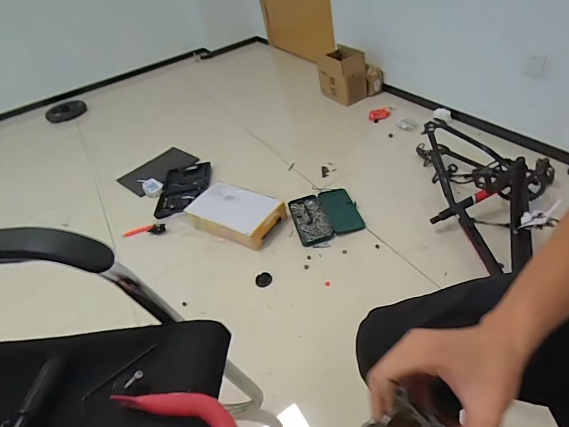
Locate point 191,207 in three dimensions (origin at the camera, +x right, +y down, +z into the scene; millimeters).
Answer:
(-346, -21, 1411)

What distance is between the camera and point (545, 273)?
31.6 centimetres

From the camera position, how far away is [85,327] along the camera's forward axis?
3.923 ft

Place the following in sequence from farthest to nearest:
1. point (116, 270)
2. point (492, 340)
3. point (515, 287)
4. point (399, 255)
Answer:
point (399, 255)
point (116, 270)
point (515, 287)
point (492, 340)

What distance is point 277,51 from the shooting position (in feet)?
8.803

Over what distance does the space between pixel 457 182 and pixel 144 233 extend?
48.46 inches

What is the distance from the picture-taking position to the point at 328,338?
3.263 feet

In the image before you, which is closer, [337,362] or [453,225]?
[337,362]

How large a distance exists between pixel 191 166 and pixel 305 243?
740 millimetres

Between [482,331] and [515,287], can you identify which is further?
[515,287]

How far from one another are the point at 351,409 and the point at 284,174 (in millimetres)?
1308

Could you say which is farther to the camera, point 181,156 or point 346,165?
point 181,156

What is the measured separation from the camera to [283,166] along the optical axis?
75.00 inches

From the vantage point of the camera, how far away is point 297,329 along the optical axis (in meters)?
1.043

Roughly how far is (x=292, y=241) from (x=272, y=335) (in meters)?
0.354

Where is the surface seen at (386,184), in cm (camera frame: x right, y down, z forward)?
(42.5, -12.1, 146.2)

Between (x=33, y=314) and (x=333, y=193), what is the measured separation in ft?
3.420

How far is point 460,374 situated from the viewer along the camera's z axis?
0.855 feet

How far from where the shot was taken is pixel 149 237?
146.9 cm

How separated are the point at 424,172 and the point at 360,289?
0.630 metres

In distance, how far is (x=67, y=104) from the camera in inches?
97.20

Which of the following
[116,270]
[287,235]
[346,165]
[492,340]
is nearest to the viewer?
[492,340]

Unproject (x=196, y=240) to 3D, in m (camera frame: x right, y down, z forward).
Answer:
(-0.329, 0.104, 1.414)
